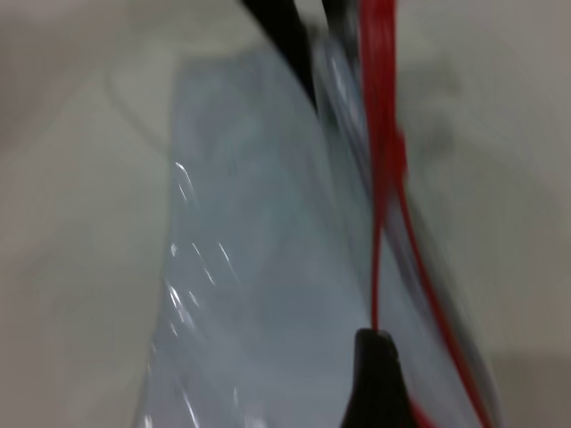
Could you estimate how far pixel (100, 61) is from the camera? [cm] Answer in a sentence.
That's 39.3 centimetres.
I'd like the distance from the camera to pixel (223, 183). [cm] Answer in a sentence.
I'd say 34.6 centimetres.
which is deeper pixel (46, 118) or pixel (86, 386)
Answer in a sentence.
It would be pixel (46, 118).
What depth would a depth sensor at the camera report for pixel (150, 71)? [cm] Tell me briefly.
38.2 centimetres or so.
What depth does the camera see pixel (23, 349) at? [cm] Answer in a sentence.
Its depth is about 33.9 centimetres.
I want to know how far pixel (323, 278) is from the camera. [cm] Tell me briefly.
Roughly 31.4 centimetres from the viewpoint.
